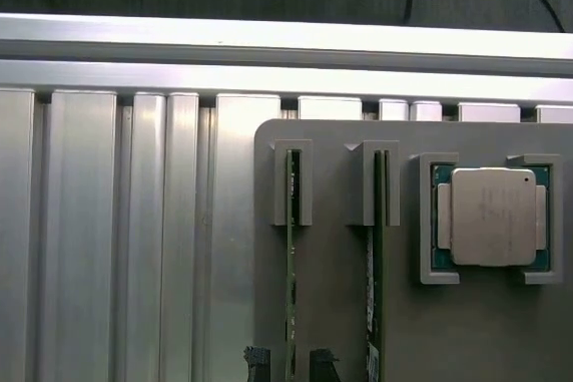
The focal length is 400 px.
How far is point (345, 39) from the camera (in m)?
0.19
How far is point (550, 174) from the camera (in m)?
0.17
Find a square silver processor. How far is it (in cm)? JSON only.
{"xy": [493, 214], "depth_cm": 17.1}
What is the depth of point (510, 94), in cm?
19.5
